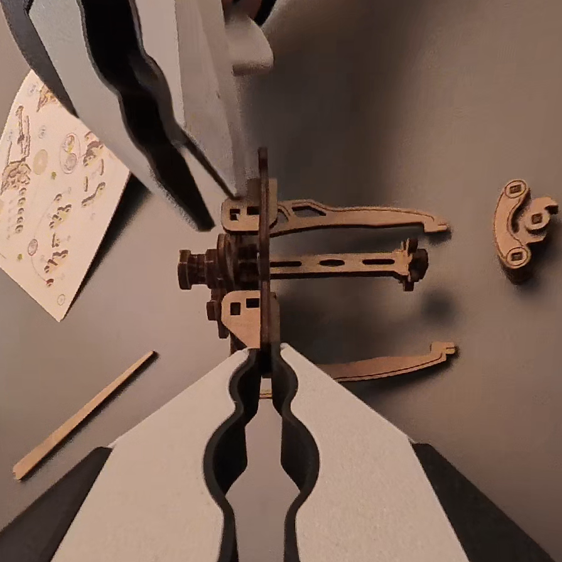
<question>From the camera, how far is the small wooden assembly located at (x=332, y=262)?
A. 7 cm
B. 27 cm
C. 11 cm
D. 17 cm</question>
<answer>D</answer>
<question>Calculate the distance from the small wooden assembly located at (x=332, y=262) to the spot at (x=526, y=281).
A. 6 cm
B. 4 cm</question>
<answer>A</answer>
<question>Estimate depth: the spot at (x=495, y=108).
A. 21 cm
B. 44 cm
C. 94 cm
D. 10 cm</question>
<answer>A</answer>
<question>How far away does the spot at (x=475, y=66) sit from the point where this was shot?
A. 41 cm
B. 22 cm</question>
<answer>B</answer>
